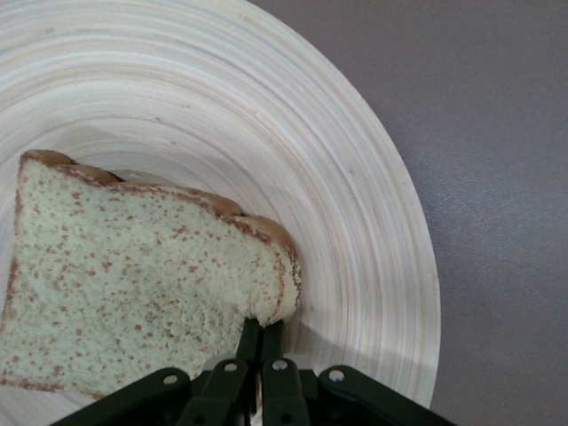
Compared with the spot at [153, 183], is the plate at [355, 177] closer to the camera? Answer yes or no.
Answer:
yes
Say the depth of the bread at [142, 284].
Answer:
15.2 cm
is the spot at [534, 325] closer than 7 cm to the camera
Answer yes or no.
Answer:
no
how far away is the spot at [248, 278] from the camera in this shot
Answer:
14.4 cm
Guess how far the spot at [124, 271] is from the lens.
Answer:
15.1 cm
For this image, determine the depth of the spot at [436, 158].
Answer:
17.1 cm
